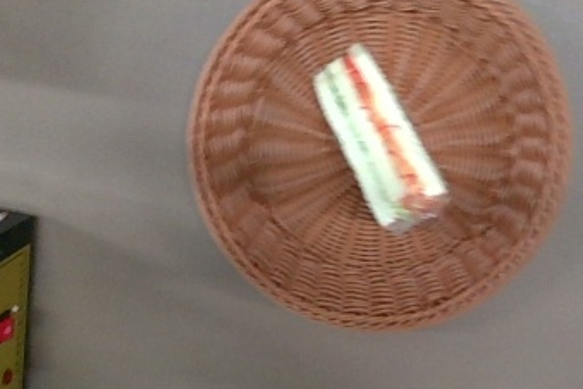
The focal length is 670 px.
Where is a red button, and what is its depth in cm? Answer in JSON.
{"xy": [2, 331], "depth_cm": 55.6}
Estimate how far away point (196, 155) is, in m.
0.517
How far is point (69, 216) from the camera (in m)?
0.590
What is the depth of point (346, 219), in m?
0.571
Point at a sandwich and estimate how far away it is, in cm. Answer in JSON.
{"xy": [379, 138], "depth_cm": 47.1}
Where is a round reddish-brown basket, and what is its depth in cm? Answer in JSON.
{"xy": [260, 210], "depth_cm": 56.9}
